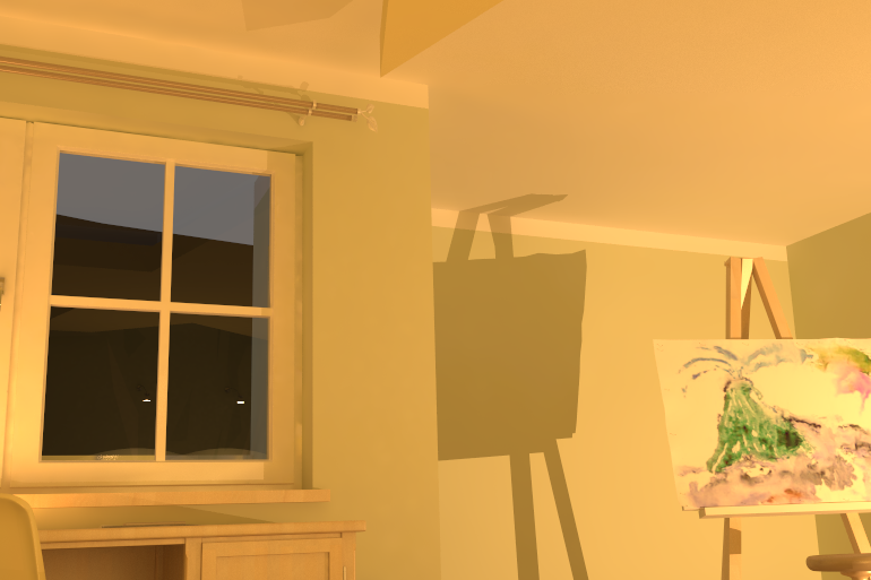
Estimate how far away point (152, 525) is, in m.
2.792
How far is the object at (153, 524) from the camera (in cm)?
273.0
